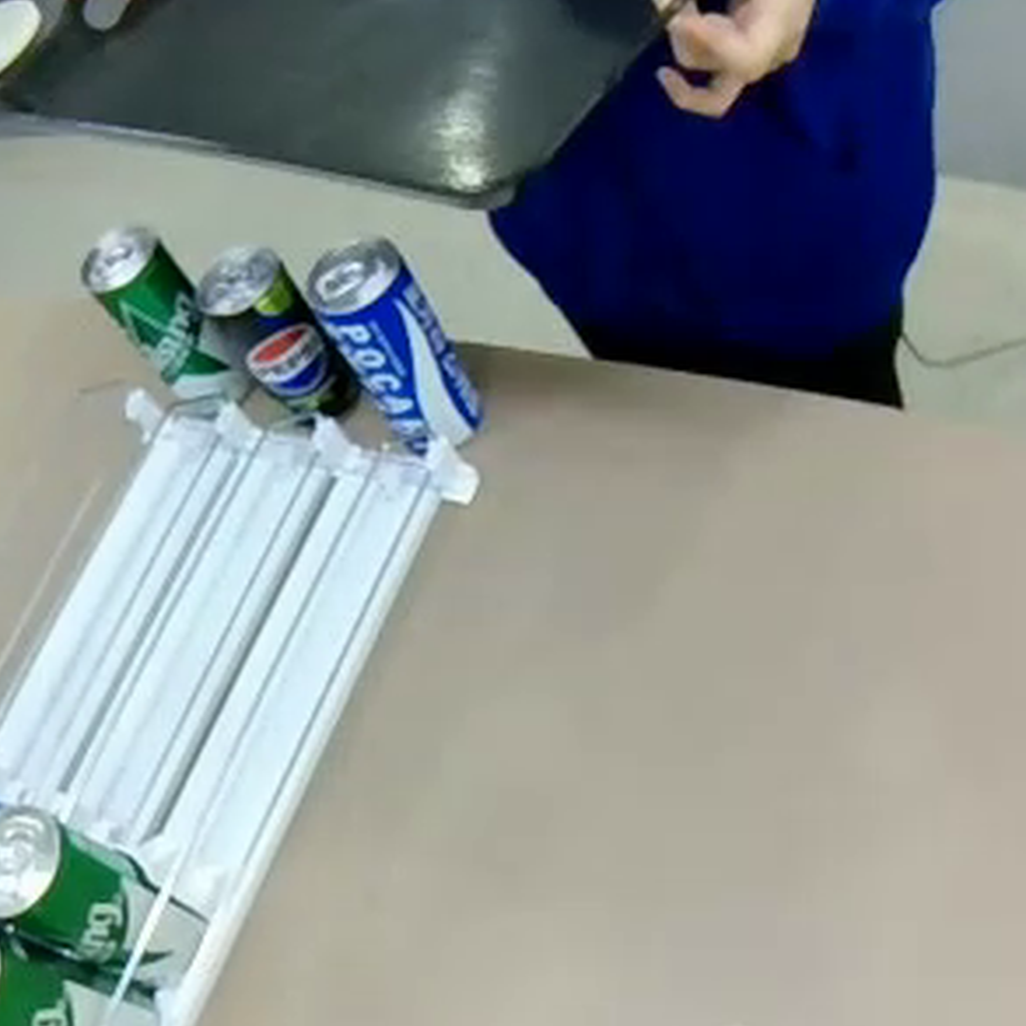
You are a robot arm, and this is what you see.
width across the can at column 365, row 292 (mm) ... 49
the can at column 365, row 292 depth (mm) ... 616
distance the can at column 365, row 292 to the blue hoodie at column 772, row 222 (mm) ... 337
